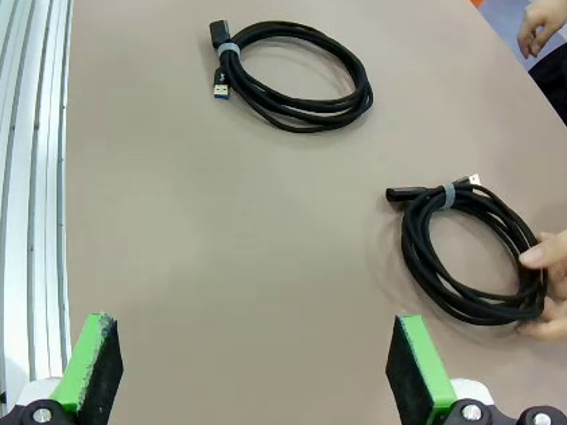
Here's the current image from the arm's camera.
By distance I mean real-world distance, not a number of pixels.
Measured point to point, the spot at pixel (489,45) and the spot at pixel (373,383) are 54 centimeters apart.
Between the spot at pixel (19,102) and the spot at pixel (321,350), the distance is 47 centimeters.
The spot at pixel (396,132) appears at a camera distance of 45 centimeters.
